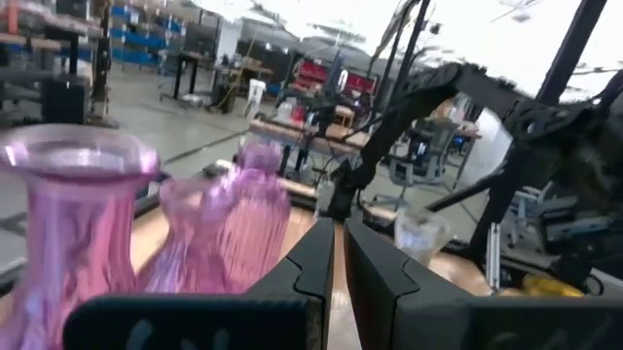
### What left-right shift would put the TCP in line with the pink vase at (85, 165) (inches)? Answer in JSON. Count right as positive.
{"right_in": -2.6}

